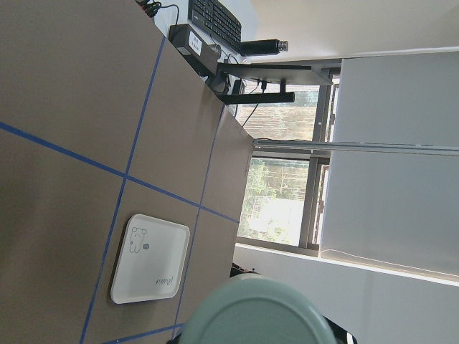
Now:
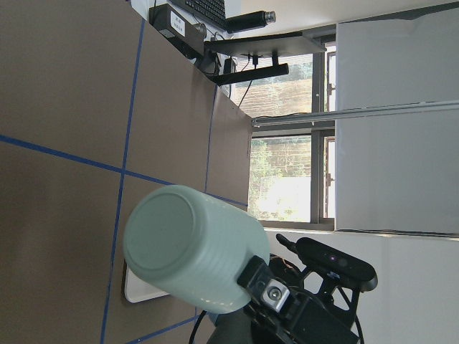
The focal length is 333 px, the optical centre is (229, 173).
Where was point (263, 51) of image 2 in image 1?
[272, 78]
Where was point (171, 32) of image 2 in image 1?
[187, 50]
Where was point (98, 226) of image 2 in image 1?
[95, 225]
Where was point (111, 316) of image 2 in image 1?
[95, 314]
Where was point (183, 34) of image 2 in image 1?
[198, 53]
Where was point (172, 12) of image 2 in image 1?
[191, 32]
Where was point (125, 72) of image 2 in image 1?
[141, 83]
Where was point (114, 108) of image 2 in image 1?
[125, 116]
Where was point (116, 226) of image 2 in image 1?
[112, 227]
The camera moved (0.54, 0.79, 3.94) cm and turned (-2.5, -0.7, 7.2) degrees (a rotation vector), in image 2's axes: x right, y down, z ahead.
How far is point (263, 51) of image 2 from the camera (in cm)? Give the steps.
Match in image 1: (272, 78)
Lens distortion: small
Without the rotation = (272, 78) rotated by (2.5, 0.7, -7.2) degrees = (263, 57)
Parallax in y = 57 - 51 = 6 px, too small to triangulate
Estimated depth ≈ 117.4 cm
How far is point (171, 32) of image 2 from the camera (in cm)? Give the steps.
Match in image 1: (187, 50)
Lens distortion: small
Without the rotation = (187, 50) rotated by (2.5, 0.7, -7.2) degrees = (174, 40)
Parallax in y = 40 - 32 = 8 px, too small to triangulate
Estimated depth ≈ 103.3 cm
